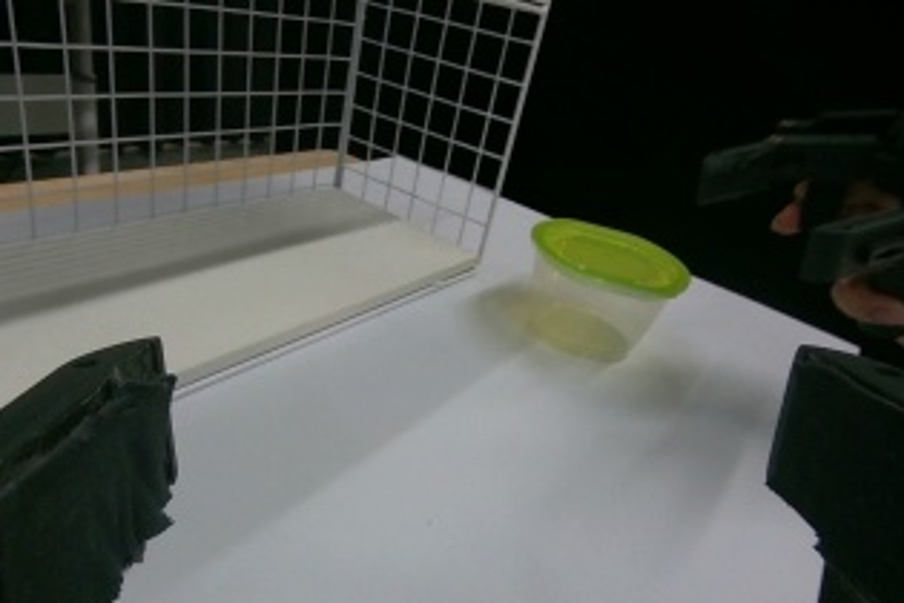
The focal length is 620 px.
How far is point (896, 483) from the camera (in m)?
0.071
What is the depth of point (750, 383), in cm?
42.3
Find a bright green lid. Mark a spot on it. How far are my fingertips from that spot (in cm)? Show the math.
Where the fingertips would meet: at (469, 380), depth ~ 11.2 cm
Bright green lid: at (601, 254), depth ~ 42.9 cm
Forward = object depth - fingertip depth = 42.9 - 11.2 = 31.7 cm
Right of the fingertips ~ 12.1 cm
Down from the fingertips ~ -6.8 cm
Distance = sqrt(forward**2 + right**2 + down**2) = sqrt(31.7**2 + 12.1**2 + (-6.8)**2) = 34.6 cm
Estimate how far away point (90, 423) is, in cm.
7.3
